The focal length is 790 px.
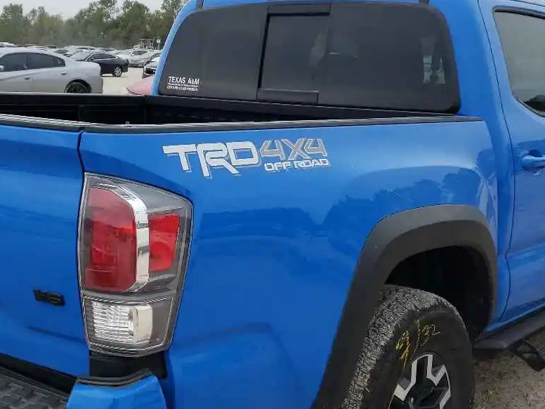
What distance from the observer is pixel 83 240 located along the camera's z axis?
1.84 meters

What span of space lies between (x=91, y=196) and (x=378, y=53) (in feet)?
6.14

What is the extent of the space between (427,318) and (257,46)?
1.69 metres

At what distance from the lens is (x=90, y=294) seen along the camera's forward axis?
1.85 meters

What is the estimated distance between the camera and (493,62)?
321 cm

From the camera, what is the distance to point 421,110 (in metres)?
3.22

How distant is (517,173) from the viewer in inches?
126

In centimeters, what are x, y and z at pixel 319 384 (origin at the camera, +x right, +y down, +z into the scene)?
(13, 52, 227)

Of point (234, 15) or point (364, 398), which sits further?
point (234, 15)

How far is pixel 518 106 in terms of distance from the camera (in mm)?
3288

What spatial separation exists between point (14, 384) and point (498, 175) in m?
1.96

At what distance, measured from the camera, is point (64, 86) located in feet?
63.2

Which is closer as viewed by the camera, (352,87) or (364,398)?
(364,398)

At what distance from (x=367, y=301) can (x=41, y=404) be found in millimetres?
979

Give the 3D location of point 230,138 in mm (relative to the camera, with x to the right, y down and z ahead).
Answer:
(-110, -171, 2067)

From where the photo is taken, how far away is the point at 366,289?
236 cm

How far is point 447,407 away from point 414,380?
0.83 ft

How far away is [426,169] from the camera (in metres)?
2.68

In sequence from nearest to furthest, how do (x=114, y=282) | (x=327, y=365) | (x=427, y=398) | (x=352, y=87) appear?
(x=114, y=282)
(x=327, y=365)
(x=427, y=398)
(x=352, y=87)

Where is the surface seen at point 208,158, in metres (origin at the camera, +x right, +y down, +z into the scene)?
(-0.16, -0.12, 1.98)

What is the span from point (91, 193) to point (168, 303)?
0.32 m

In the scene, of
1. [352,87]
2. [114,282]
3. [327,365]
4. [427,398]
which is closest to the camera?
[114,282]
